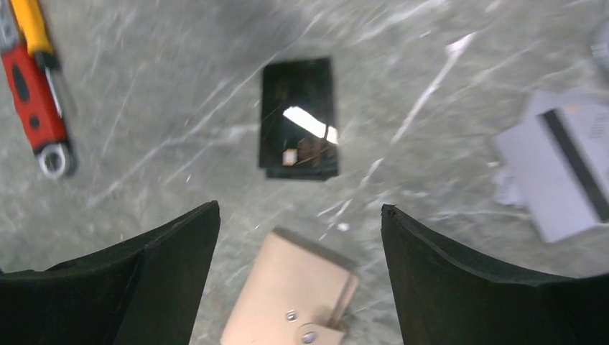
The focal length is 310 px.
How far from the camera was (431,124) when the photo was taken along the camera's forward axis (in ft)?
0.781

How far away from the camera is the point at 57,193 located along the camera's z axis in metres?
0.306

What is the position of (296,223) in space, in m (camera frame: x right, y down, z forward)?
(-0.012, 0.043, 0.260)

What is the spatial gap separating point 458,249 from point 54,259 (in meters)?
0.376

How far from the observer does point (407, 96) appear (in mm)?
241

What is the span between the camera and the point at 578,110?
21.8 centimetres

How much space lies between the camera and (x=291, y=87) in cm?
25.5

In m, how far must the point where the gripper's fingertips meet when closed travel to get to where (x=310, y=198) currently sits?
0.108

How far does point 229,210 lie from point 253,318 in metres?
0.090

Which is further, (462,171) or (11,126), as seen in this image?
(11,126)

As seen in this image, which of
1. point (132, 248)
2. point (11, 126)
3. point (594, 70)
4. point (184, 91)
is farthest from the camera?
point (11, 126)

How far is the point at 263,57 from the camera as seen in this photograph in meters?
0.263

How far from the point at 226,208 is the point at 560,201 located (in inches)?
10.13

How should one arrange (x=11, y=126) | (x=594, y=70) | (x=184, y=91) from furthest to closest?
(x=11, y=126) → (x=184, y=91) → (x=594, y=70)

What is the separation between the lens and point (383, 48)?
24.4 centimetres

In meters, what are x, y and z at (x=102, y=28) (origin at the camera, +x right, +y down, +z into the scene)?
(-0.198, -0.136, 0.294)

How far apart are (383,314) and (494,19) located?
24.0cm

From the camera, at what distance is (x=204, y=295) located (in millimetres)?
277

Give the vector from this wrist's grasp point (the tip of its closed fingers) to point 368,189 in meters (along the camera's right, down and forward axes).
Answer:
(0.052, -0.004, 0.099)

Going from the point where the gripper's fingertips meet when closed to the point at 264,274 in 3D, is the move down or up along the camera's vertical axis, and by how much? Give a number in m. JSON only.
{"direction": "down", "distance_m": 0.065}

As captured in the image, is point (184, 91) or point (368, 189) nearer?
point (368, 189)

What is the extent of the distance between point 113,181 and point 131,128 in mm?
54

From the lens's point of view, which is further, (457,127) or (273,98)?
(273,98)

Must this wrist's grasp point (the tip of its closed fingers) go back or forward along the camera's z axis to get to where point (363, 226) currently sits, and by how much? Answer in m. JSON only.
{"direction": "forward", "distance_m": 0.100}

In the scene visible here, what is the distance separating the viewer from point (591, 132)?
0.711 ft

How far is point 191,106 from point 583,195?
1.030 ft

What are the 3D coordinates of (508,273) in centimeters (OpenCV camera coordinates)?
(4.4, 2.3, 6.8)
